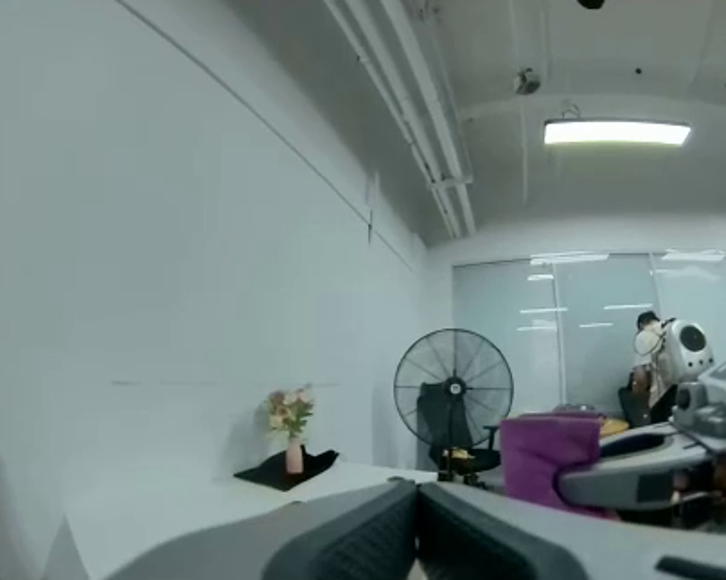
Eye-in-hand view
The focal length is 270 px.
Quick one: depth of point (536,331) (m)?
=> Its depth is about 2.406 m.
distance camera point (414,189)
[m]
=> It's about 3.151 m away.
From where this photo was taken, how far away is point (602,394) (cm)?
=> I'd estimate 184.8 cm.
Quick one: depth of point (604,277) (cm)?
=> It's about 219.3 cm away.
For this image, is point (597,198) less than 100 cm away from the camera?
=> No.
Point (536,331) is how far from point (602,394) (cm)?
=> Straight line: 95.6 cm.
